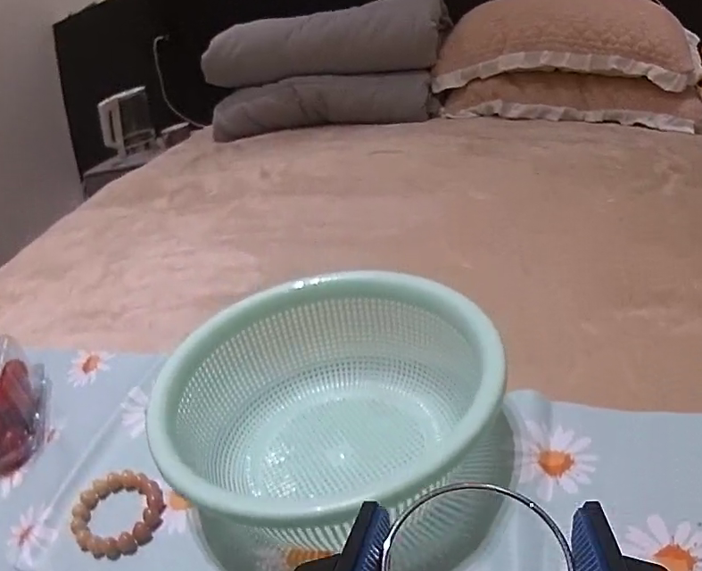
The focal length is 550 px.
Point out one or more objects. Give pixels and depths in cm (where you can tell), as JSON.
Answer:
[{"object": "tan bed", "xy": [475, 235], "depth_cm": 61.9}, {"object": "basket", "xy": [333, 404], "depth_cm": 38.6}, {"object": "tan bead bracelet", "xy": [119, 513]}]

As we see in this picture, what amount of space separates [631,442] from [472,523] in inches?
4.61

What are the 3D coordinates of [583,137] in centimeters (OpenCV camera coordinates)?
(46.6, -32.4, 104.8)

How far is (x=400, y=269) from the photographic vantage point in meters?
0.562

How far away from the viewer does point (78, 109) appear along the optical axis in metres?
2.120

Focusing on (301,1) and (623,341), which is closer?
(623,341)

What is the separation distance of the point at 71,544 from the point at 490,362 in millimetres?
295

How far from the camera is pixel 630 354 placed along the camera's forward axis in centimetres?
38.3

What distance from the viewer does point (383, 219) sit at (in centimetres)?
70.5

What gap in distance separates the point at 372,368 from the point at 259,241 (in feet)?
1.110

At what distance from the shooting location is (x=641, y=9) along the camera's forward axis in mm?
1141

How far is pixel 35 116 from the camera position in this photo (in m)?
1.983

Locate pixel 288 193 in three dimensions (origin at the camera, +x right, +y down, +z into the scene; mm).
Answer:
(-102, -147, 864)

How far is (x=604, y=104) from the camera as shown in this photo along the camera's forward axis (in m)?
1.188

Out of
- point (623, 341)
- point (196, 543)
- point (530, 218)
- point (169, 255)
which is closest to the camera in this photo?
point (196, 543)

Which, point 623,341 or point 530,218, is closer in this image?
point 623,341

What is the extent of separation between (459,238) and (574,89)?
84.0cm

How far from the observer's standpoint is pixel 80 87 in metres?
2.074
